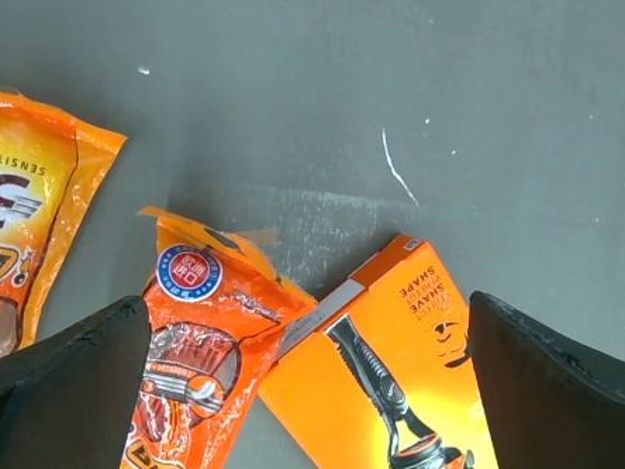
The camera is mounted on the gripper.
### Say the depth of pixel (470, 141). Measure in mm. Return JSON.
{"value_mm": 273}

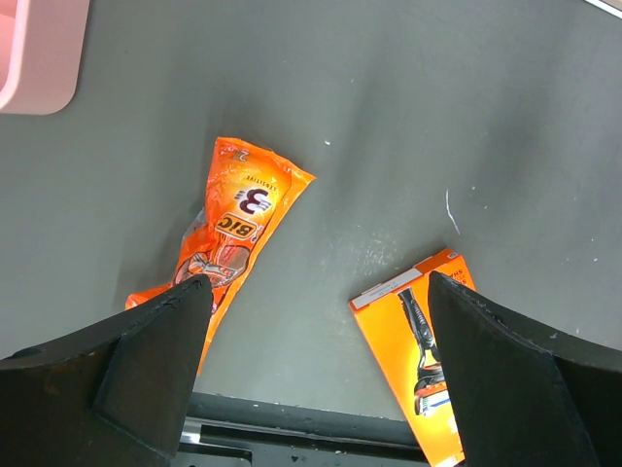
### Say the depth of pixel (0, 339). Measure in mm. Return JSON.
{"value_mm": 283}

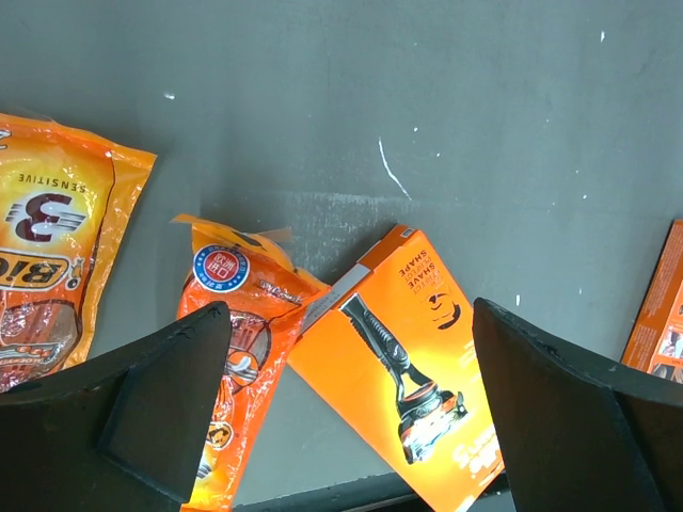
### Say the depth of pixel (640, 53). Measure in mm. Return JSON.
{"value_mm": 293}

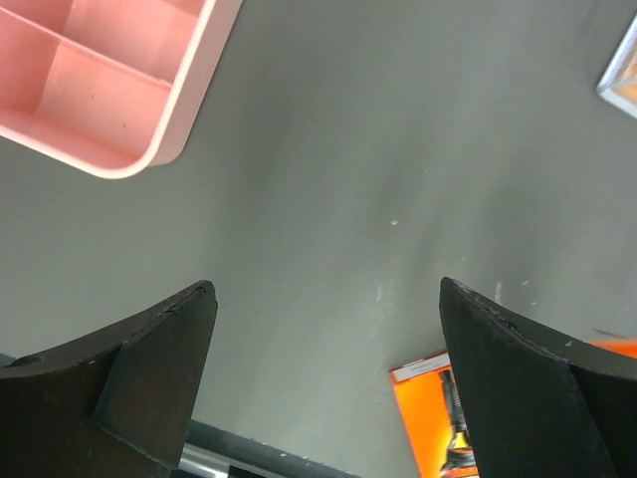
### Say the depth of pixel (592, 154). Measure in mm. Return JSON.
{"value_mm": 326}

